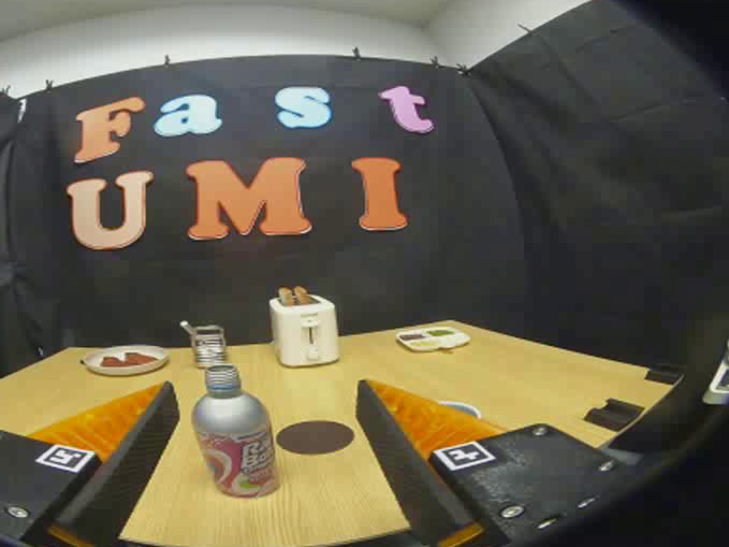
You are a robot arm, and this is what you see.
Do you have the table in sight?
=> yes
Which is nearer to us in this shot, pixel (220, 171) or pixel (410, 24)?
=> pixel (220, 171)
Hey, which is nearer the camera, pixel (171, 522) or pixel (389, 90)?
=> pixel (171, 522)
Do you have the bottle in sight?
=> yes
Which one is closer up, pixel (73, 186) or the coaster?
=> coaster
